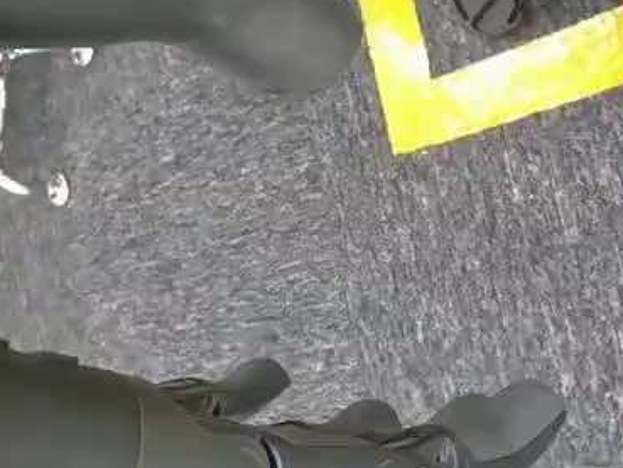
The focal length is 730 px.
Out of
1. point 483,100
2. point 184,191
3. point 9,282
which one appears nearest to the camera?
point 483,100

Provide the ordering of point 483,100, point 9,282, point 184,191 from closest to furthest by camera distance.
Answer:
point 483,100 < point 184,191 < point 9,282

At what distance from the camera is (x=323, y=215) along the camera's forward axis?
2.537 feet

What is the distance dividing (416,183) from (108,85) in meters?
0.477

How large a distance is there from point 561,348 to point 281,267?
32.5 centimetres

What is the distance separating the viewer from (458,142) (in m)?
0.664

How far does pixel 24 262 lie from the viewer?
45.02 inches

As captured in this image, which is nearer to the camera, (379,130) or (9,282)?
(379,130)

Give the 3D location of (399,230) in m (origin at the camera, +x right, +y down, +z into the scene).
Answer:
(0.087, -0.003, 0.713)

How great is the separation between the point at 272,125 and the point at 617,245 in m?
0.391

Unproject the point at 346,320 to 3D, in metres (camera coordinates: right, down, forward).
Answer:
(0.038, 0.090, 0.762)

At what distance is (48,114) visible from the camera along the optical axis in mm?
1061

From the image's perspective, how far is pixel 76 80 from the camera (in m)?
1.009

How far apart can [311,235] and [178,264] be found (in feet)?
0.710

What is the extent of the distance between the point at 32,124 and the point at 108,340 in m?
0.337

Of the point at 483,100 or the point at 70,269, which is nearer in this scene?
the point at 483,100

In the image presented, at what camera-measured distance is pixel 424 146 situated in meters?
0.687

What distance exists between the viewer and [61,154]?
3.443ft

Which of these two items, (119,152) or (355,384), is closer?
(355,384)

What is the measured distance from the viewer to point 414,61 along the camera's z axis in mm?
688

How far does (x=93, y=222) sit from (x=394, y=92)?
0.506 meters

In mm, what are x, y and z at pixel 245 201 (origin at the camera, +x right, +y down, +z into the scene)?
(-74, -36, 842)

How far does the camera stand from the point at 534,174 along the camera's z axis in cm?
61.9
